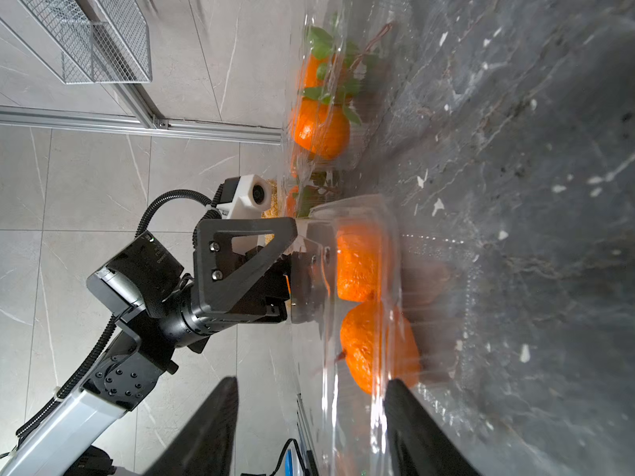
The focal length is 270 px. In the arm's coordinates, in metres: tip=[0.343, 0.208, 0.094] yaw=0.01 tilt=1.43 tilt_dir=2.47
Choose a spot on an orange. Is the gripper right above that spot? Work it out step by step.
Orange: pixel (321, 124)
Going straight down, the gripper lands at: (514, 381)
Gap right in the image ≈ -0.081 m
Gap up in the image ≈ 0.156 m
Image right, in the arm's axes = (cos(yaw), sin(yaw)) = (cos(0.01), sin(0.01)) = (1.000, 0.010)
Image up, in the arm's axes = (-sin(yaw), cos(yaw)) = (-0.010, 1.000)
Move = gap right · image right + gap up · image up = -0.081 · (1.000, 0.010) + 0.156 · (-0.010, 1.000) = (-0.083, 0.155) m
Target = tip + move = (0.343, 0.208) + (-0.083, 0.155) = (0.260, 0.363) m
Distance to move = √((-0.083)² + 0.155²) = 0.176 m
Lined up (within 0.02 m)? 0.176 ≥ 0.02, so no
